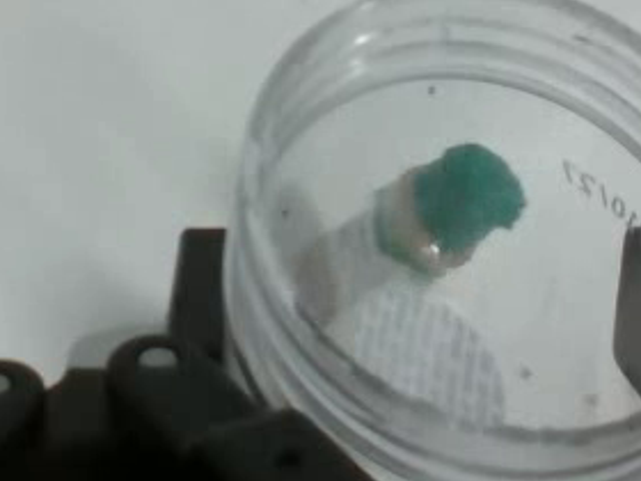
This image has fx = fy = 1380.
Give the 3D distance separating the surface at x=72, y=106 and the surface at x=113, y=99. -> 2.1 cm
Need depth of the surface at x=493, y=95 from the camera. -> 19.7 cm
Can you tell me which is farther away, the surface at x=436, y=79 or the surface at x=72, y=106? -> The surface at x=72, y=106
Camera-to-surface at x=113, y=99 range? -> 55.8 cm
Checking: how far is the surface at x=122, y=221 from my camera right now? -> 53.5 cm
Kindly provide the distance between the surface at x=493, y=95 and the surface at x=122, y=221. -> 35.3 cm
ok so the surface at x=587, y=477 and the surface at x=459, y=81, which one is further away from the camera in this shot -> The surface at x=459, y=81
